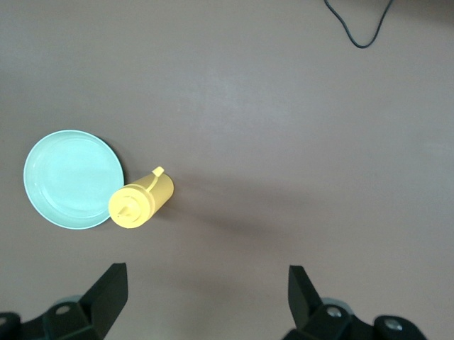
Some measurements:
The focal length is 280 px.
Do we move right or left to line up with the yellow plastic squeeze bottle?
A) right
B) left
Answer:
B
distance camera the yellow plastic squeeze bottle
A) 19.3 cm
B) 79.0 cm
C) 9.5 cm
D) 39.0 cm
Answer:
D
